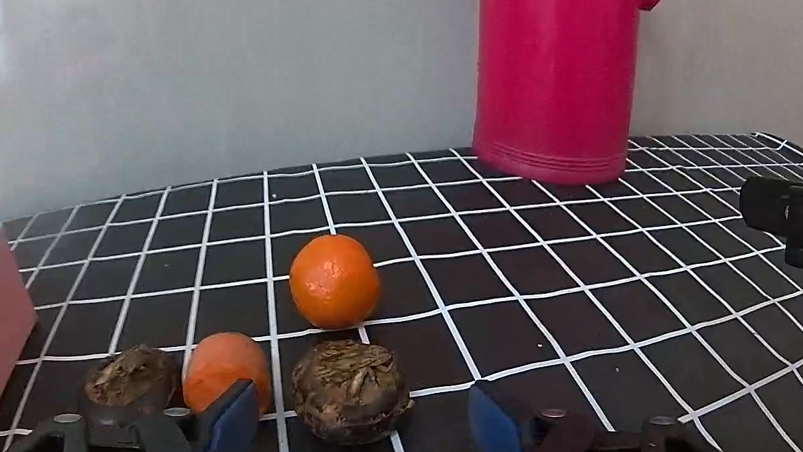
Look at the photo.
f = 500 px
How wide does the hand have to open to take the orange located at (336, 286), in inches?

1.5

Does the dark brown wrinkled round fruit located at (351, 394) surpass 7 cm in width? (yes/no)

no

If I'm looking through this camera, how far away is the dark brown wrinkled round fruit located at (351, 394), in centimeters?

15.8

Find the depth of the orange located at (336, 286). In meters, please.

0.205

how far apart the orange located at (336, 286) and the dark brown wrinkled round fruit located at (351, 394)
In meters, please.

0.058

